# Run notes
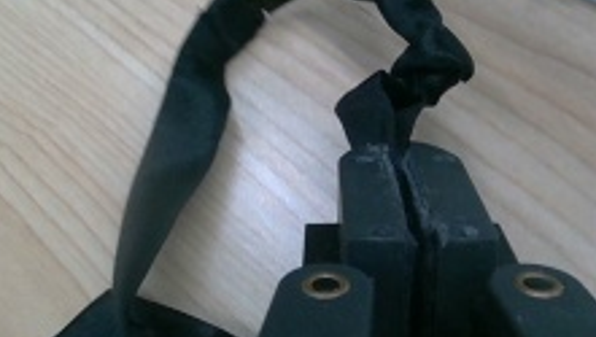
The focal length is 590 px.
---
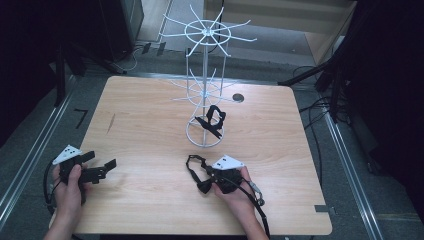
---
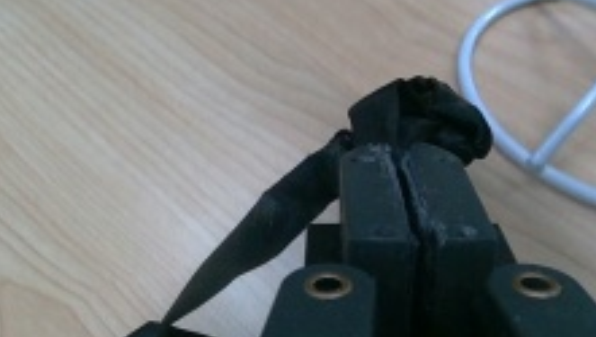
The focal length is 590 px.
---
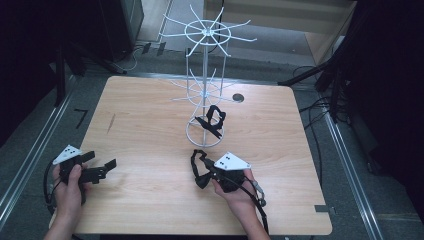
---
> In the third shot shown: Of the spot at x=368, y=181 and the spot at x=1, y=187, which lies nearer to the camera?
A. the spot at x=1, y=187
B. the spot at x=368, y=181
B
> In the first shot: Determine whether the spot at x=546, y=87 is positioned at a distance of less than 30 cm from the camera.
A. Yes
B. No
A
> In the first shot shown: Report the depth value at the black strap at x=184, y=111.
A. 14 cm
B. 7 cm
A
